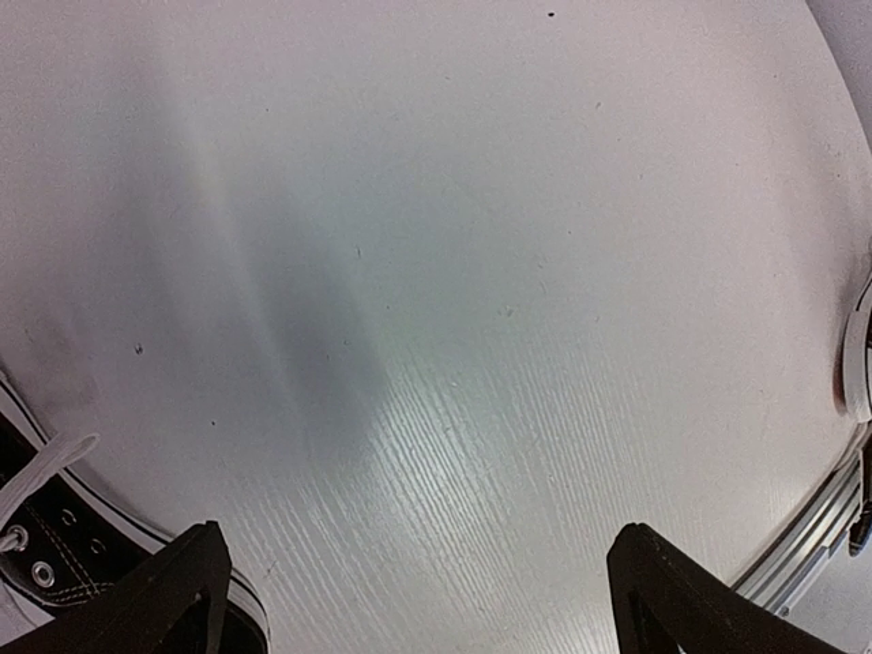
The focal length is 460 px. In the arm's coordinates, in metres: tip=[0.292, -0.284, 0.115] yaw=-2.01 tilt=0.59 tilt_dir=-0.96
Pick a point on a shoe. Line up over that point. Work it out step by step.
Shoe: pixel (68, 544)
Going straight down, the gripper lands at: (348, 447)
Error right in the picture ~ -0.120 m
Error up in the picture ~ -0.032 m
Picture right, in the arm's axes = (cos(yaw), sin(yaw)) = (cos(-2.01), sin(-2.01)) = (-0.425, -0.905)
Picture up, in the arm's axes = (-sin(yaw), cos(yaw)) = (0.905, -0.425)
Move = error right * picture right + error up * picture up = -0.120 * (-0.425, -0.905) + (-0.032) * (0.905, -0.425) = (0.022, 0.122) m
New position = tip + move = (0.292, -0.284) + (0.022, 0.122) = (0.314, -0.162) m
Distance to move = sqrt(0.022**2 + 0.122**2) = 0.124 m
Lined up to begin with (within 0.02 m)? 0.124 >= 0.02, so no
